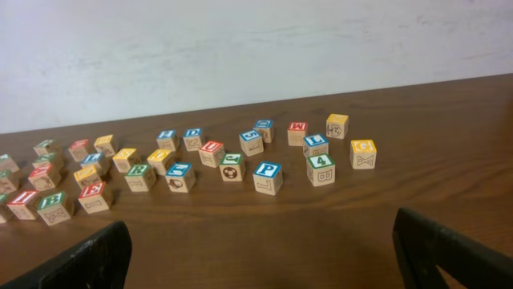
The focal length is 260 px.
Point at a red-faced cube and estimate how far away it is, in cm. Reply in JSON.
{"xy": [212, 148], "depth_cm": 41.3}
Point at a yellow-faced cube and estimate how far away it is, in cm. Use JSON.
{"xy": [364, 152], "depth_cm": 35.5}
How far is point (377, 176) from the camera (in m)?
0.35
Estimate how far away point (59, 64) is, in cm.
58.4
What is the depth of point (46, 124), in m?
0.67
